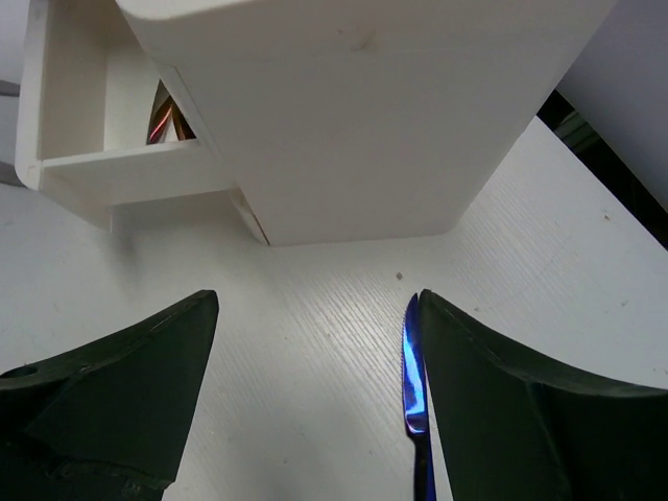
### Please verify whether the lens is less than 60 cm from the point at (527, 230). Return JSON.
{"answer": true}

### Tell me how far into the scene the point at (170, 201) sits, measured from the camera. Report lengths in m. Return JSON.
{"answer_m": 0.392}

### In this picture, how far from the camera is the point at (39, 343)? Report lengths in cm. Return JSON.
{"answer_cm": 35.6}

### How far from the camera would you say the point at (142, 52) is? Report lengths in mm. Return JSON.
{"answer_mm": 336}

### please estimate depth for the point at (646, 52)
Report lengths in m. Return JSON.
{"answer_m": 0.339}

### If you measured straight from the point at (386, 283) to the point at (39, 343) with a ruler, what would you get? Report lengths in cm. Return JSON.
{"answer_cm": 31.2}

